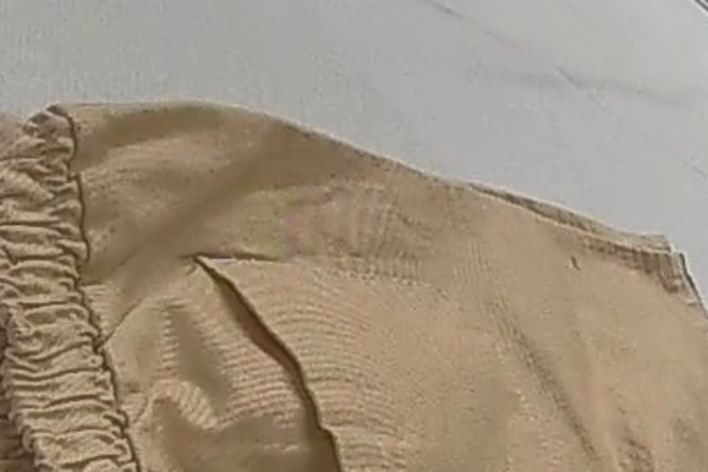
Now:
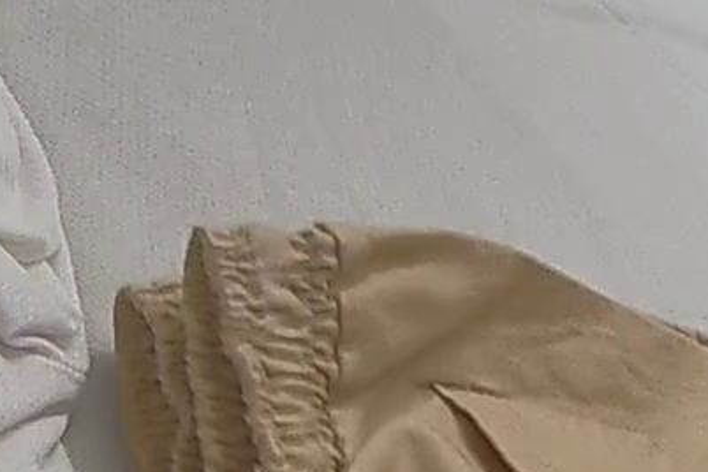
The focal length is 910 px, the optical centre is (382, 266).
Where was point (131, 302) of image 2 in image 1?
moved
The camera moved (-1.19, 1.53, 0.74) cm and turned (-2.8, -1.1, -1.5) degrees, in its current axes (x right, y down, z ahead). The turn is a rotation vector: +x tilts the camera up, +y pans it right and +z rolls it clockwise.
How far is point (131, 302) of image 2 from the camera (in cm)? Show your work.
Match in image 1: it moved, so can't triangulate
Depth ≈ 19.9 cm
